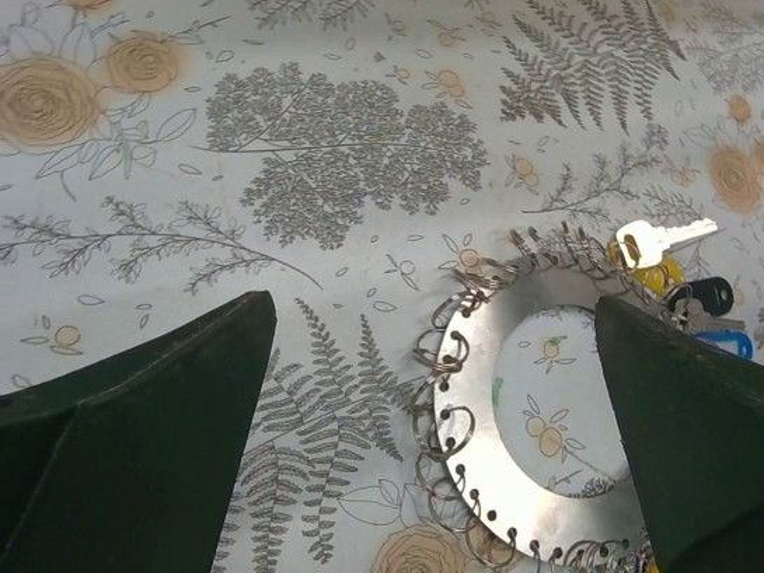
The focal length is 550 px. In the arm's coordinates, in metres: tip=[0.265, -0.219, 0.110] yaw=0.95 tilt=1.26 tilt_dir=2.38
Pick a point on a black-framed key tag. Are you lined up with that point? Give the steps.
Black-framed key tag: at (715, 293)
Spot straight below the gripper: (350, 354)
Gap right in the picture ≈ 0.203 m
Gap up in the picture ≈ 0.044 m
Picture right, in the arm's axes = (cos(yaw), sin(yaw)) = (cos(0.95), sin(0.95)) = (0.582, 0.813)
Picture up, in the arm's axes = (-sin(yaw), cos(yaw)) = (-0.813, 0.582)
Move = gap right · picture right + gap up · picture up = 0.203 · (0.582, 0.813) + 0.044 · (-0.813, 0.582) = (0.082, 0.191) m
Goal = tip + move = (0.265, -0.219) + (0.082, 0.191) = (0.347, -0.028) m
Length of the move = √(0.082² + 0.191²) = 0.208 m
Lined up (within 0.02 m)? 0.208 ≥ 0.02, so no
